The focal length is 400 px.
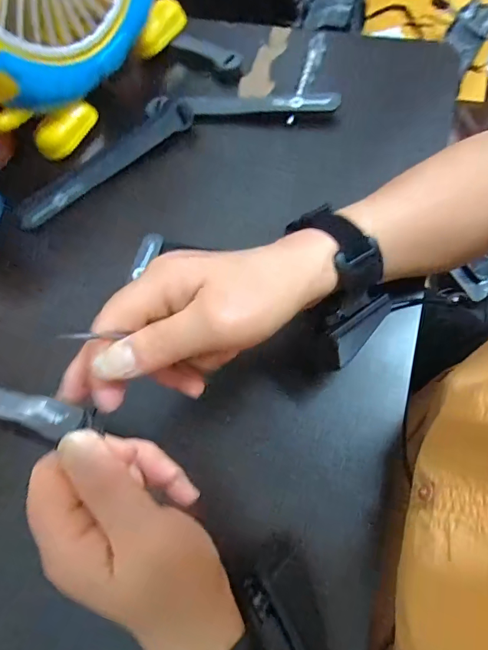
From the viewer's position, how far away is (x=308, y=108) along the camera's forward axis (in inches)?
15.86

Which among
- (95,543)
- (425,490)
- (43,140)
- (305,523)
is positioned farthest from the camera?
(43,140)

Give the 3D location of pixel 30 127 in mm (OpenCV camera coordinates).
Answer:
(-209, -194, 397)

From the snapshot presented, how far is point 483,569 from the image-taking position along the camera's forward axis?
199 mm

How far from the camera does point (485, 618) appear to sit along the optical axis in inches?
7.32

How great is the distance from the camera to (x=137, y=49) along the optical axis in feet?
1.43

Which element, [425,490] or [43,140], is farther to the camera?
[43,140]

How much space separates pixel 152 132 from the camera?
43.0 cm

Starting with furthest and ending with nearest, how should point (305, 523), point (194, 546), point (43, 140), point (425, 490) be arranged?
point (43, 140)
point (305, 523)
point (425, 490)
point (194, 546)

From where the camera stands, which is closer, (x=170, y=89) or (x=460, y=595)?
(x=460, y=595)

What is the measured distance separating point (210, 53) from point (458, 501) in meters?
0.48

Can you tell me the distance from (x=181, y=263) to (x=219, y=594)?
0.17 meters

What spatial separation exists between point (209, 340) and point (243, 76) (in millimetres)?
370

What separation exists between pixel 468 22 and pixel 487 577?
85.4 centimetres

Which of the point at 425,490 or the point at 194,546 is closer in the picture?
the point at 194,546

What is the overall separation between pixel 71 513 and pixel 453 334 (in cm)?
68.1

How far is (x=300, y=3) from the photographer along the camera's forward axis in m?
0.64

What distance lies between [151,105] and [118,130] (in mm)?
44

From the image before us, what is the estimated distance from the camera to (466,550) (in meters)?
0.21

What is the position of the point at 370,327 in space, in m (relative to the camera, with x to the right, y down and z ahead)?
(0.089, 0.001, 0.283)

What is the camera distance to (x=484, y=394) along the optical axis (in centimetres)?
22.5

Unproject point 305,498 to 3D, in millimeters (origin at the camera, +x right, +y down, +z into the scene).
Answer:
(46, 132, 307)

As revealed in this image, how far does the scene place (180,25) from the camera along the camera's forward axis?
0.45 m
